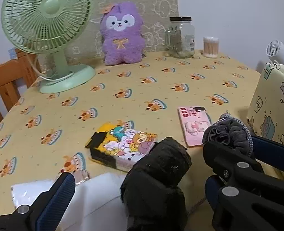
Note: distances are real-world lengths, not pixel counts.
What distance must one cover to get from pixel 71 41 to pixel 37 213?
393 mm

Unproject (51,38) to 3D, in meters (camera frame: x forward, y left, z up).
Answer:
(0.309, 0.195, 0.171)

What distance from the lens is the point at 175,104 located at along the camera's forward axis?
29.3 cm

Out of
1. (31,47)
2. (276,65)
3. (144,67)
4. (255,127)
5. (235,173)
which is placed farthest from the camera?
(144,67)

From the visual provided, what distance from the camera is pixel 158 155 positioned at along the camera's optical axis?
0.422 ft

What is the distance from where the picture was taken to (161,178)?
0.115m

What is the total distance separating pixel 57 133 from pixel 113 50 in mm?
341

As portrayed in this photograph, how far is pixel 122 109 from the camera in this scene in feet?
0.969

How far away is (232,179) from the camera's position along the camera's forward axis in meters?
0.071

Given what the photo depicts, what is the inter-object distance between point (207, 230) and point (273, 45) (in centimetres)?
77.8

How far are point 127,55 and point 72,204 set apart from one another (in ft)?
1.524

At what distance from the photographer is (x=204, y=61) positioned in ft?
1.634

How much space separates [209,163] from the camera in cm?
11.8

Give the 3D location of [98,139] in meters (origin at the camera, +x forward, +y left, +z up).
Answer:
(0.195, 0.051, -0.027)

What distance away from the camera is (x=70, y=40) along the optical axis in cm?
35.4

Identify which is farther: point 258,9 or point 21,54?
point 258,9

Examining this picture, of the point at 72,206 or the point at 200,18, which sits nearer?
the point at 72,206

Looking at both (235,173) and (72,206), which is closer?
(235,173)

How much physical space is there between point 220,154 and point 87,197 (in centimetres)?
11.1

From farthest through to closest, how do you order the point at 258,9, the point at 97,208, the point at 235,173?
the point at 258,9
the point at 97,208
the point at 235,173

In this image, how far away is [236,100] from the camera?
289mm

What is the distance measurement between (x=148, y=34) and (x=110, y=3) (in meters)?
0.186

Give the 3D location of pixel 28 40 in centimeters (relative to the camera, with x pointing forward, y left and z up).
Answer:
(28.1, 23.9, 16.3)
